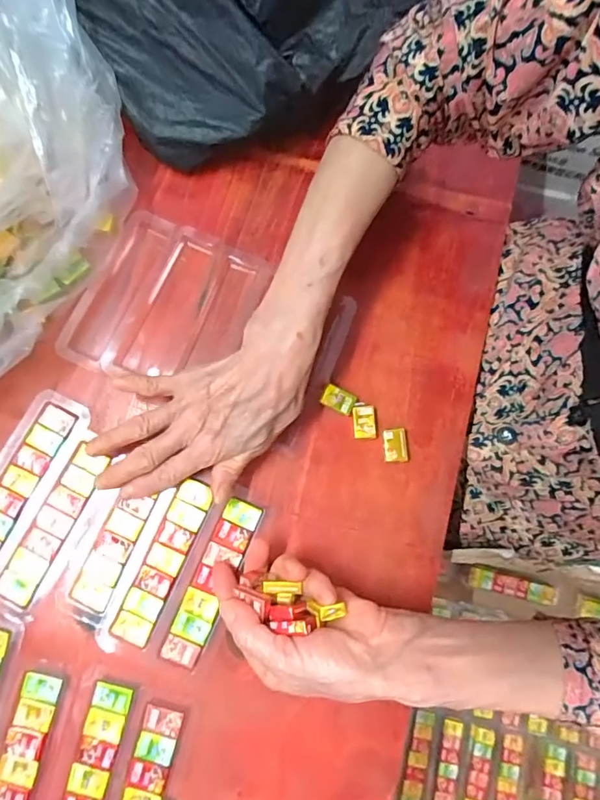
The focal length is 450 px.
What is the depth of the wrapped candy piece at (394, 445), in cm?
34.7
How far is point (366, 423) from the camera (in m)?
0.346
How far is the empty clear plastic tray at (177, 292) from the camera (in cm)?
37.2
